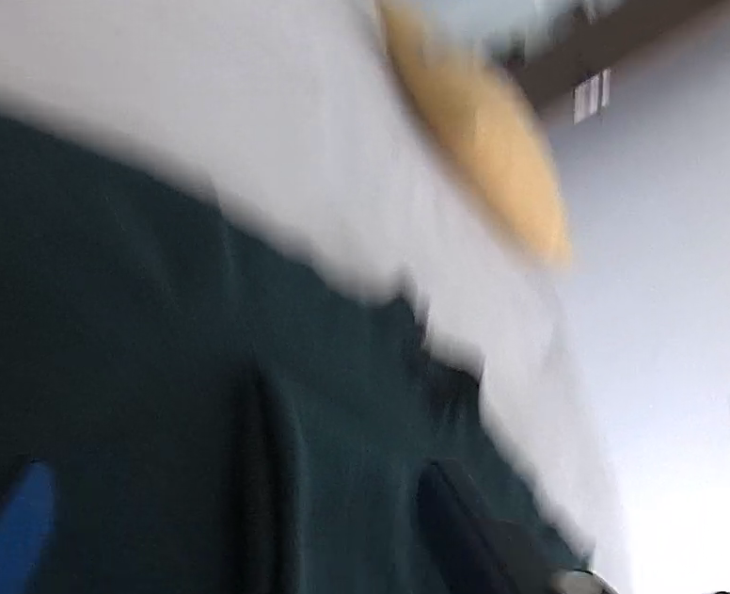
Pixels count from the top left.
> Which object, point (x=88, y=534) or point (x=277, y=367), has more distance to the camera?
Point (x=277, y=367) is deeper.
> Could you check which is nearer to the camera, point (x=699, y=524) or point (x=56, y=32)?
Looks like point (x=56, y=32).
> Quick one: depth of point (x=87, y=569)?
Somewhere near 13.3 cm.
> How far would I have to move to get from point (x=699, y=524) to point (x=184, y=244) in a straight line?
Around 167.7 cm.
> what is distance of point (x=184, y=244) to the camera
Close to 24.1 cm.
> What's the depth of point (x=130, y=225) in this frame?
I'd say 21.5 cm.
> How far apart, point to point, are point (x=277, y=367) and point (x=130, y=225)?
Around 9.1 cm, point to point.
